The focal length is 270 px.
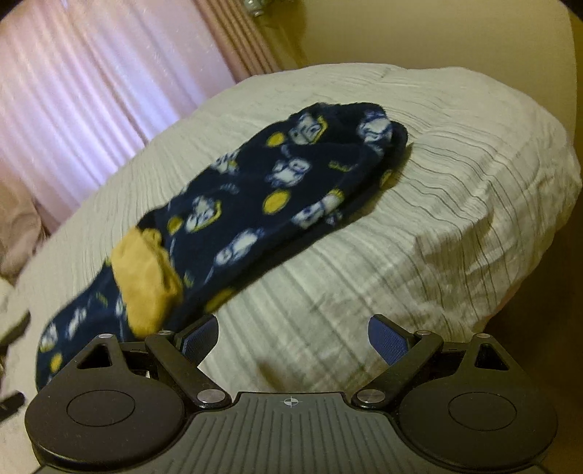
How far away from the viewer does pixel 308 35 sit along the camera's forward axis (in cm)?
167.3

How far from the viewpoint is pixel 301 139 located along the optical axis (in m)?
0.332

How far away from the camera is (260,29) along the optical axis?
5.378 ft

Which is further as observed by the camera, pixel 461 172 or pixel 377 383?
pixel 461 172

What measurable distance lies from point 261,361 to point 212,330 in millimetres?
69

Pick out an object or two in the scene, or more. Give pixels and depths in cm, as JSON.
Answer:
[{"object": "striped bedspread", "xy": [418, 233], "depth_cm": 20.0}]

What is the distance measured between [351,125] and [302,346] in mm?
253

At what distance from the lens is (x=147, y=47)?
1309 millimetres

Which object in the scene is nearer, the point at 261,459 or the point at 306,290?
the point at 261,459

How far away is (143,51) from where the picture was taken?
1314 mm

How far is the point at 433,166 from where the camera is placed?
25.2cm

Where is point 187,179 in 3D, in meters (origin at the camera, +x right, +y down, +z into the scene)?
(-0.235, -0.163, 0.560)

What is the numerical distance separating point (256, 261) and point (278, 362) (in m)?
0.085

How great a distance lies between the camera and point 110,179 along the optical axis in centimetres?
115.7

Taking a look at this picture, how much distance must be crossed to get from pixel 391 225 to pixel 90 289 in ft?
1.303

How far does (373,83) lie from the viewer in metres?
0.552

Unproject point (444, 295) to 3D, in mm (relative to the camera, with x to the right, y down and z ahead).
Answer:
(131, 37, 206)

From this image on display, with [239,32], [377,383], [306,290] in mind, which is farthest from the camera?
[239,32]
